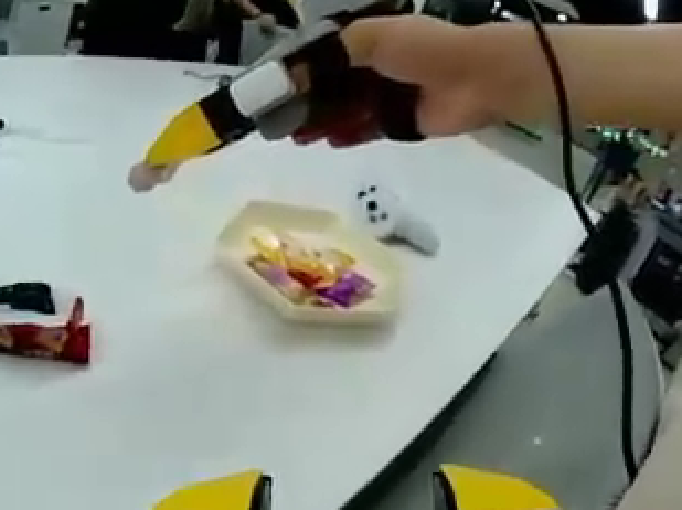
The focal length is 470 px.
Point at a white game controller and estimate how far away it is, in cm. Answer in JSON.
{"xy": [385, 215], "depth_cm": 64.4}
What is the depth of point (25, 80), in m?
0.745
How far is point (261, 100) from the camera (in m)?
0.241
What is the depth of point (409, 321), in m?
0.506
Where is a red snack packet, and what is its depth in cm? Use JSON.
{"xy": [65, 341], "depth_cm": 28.4}
